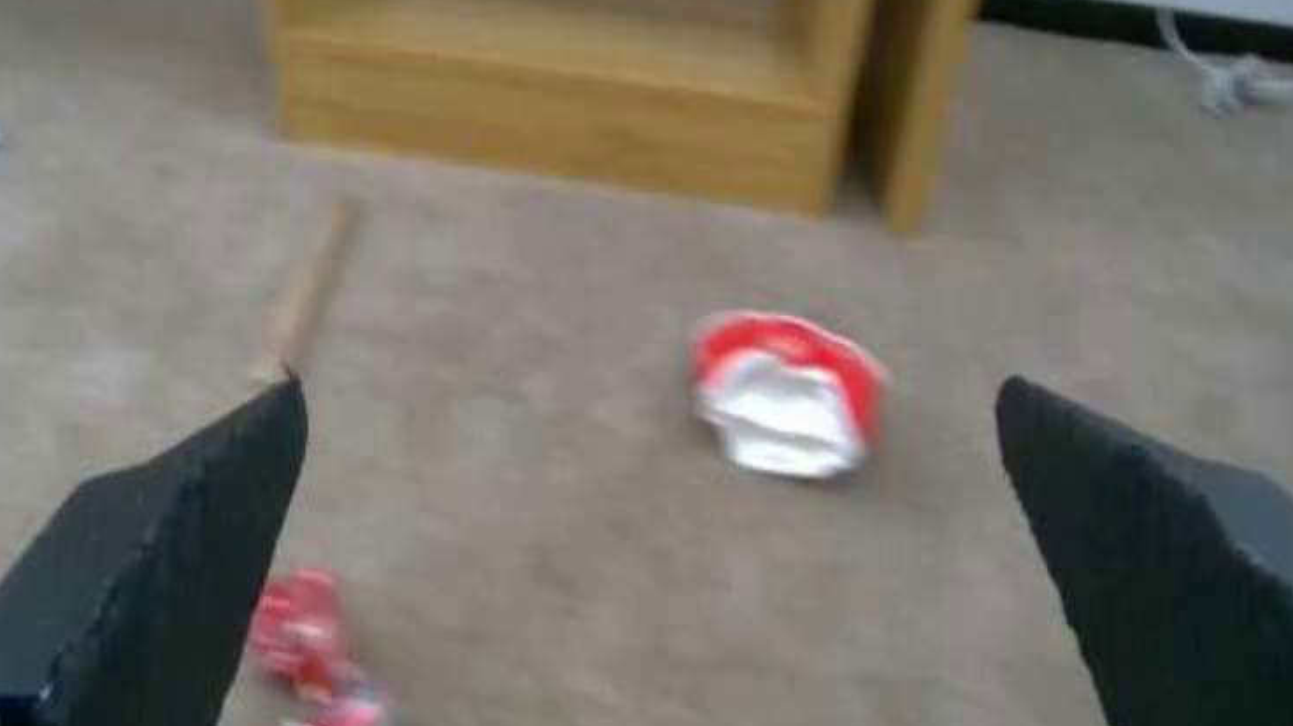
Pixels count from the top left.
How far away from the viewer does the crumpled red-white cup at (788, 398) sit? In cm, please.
Looks like 63.3 centimeters.
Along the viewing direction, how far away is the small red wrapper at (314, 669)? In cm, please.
Maybe 48.2 centimeters.
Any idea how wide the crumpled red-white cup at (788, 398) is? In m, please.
About 0.145 meters across.
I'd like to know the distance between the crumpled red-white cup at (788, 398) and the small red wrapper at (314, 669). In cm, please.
That's roughly 36.0 centimeters.
